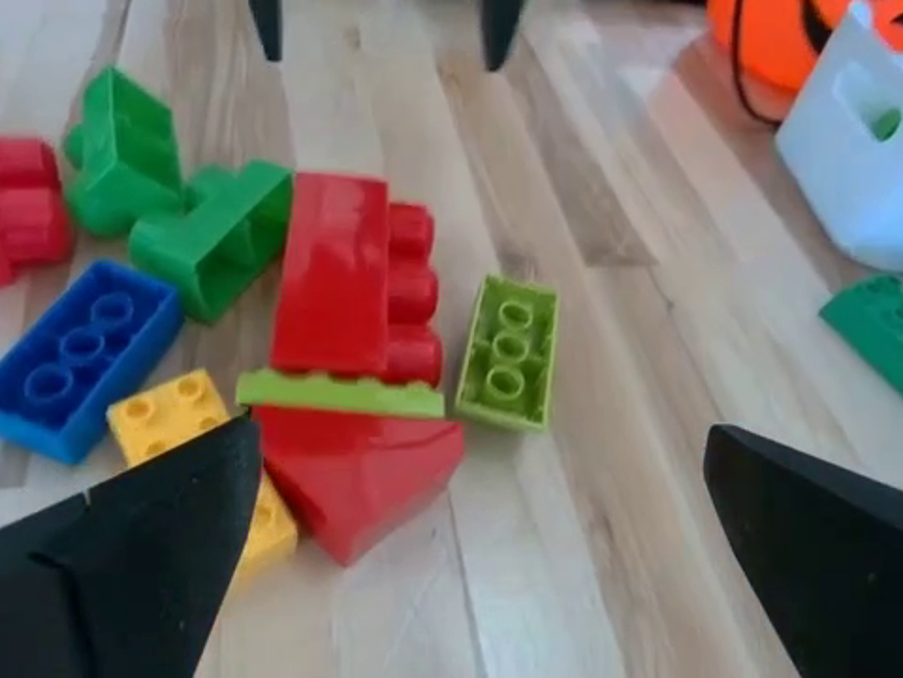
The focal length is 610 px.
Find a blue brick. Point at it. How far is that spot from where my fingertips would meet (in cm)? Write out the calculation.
Where the fingertips would meet: at (489, 445), depth ≈ 10.9 cm
Blue brick: at (79, 364), depth ≈ 19.2 cm
Forward = object depth - fingertip depth = 19.2 - 10.9 = 8.3 cm
Right of the fingertips ≈ -12.1 cm
Down from the fingertips ≈ -1.1 cm
Total distance = √(forward² + right² + down²) = √(8.3² + (-12.1)² + (-1.1)²) = 14.7 cm
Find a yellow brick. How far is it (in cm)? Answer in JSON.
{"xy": [175, 411], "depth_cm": 18.8}
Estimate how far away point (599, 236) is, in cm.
30.5
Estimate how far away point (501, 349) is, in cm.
23.0
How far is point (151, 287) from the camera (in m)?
0.212
